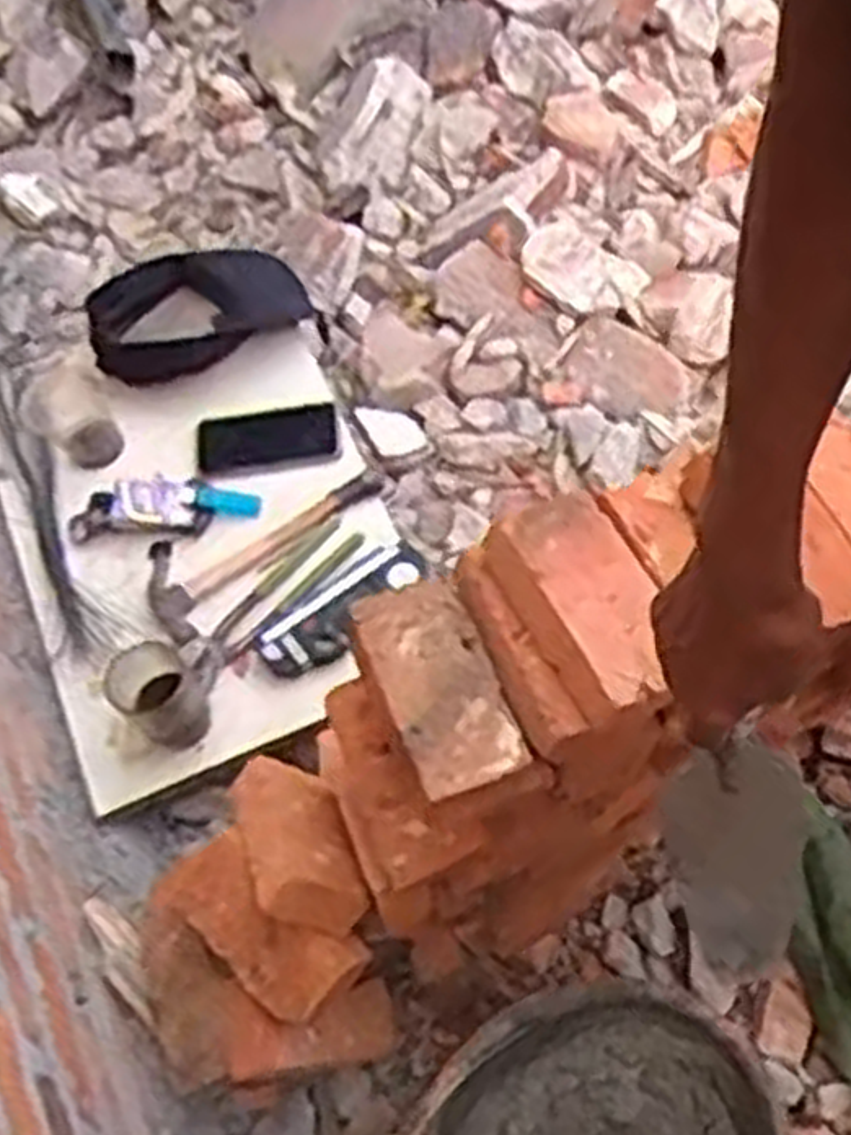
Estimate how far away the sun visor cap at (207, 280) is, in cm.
141.3
